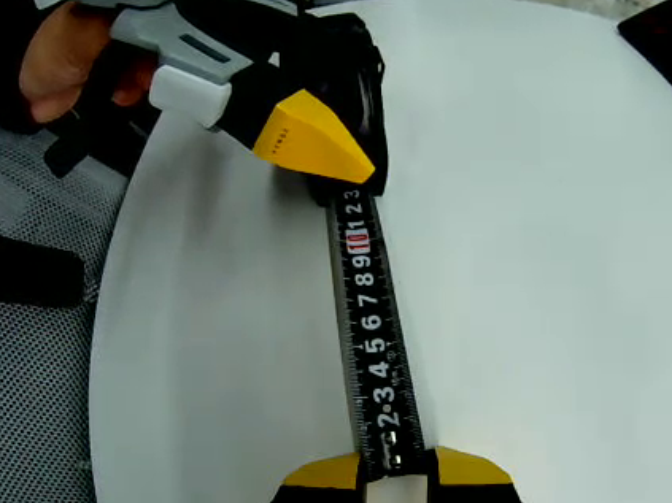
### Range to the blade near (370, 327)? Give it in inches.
4.8 in

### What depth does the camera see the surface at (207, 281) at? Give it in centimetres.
17.3 cm

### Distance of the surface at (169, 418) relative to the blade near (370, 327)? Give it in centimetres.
11.7 cm

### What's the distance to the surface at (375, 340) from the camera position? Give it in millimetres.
119 mm

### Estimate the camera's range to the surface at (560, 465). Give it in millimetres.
94 mm

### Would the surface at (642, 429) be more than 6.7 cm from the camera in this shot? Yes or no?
yes

